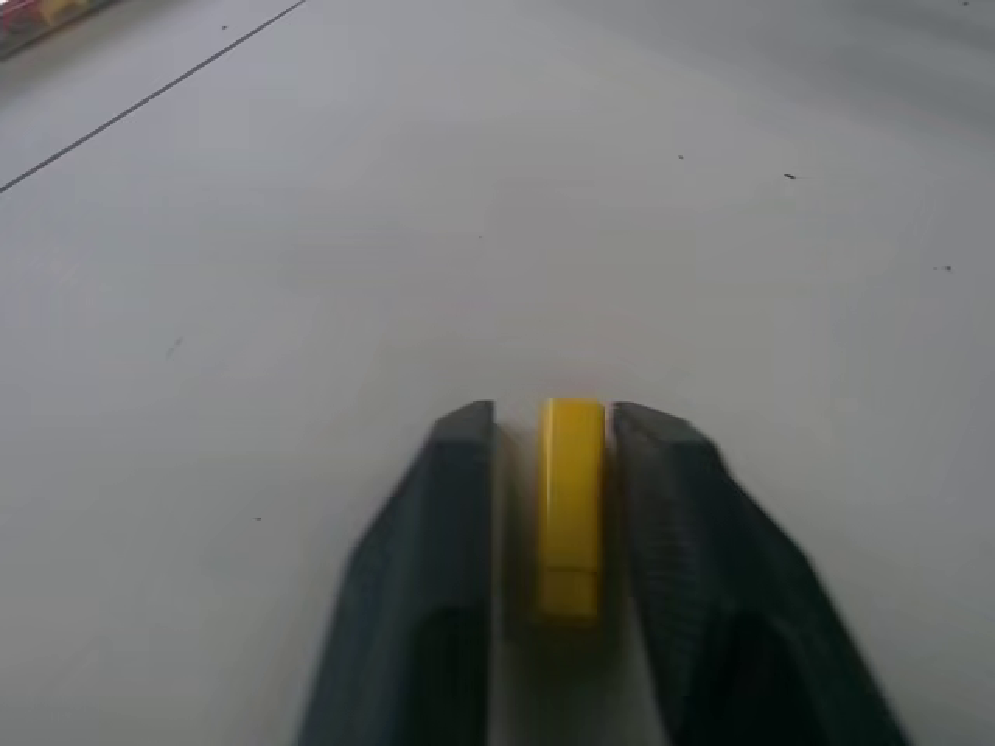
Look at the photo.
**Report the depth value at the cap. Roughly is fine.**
The camera is 9 cm from the cap.

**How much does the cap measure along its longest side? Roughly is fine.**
3 cm, roughly.

